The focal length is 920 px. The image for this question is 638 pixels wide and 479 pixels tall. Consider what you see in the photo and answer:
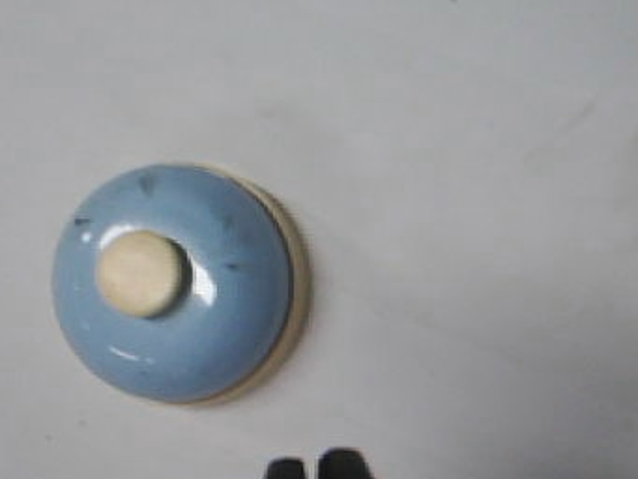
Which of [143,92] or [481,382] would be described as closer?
[481,382]

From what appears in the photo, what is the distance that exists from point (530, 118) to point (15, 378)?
0.511 ft

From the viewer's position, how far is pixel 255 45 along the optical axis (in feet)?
0.830

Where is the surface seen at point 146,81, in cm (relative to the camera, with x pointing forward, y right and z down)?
(25.7, -4.8, -4.4)

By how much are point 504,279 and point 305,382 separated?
2.29 inches

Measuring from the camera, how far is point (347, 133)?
24.7 cm

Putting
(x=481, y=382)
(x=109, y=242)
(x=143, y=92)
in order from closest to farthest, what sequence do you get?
1. (x=109, y=242)
2. (x=481, y=382)
3. (x=143, y=92)

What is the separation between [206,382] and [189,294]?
0.90 inches

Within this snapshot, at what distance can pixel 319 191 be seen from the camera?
0.246m

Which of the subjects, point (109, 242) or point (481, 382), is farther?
point (481, 382)

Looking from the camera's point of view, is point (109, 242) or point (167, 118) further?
point (167, 118)

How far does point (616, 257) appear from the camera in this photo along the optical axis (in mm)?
234

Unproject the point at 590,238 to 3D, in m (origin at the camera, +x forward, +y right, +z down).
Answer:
(0.236, 0.069, 0.000)

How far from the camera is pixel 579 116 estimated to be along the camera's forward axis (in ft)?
0.784

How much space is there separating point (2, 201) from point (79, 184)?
0.023 metres

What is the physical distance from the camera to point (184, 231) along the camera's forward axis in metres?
0.215

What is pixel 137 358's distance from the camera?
21.6 cm

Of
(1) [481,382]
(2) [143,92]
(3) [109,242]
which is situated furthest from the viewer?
(2) [143,92]

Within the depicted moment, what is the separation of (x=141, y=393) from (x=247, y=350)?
0.029 meters

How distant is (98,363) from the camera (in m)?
0.220

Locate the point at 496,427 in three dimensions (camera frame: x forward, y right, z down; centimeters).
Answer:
(23.4, 4.5, 4.8)

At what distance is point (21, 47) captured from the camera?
264 millimetres

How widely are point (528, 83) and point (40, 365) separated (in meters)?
0.152
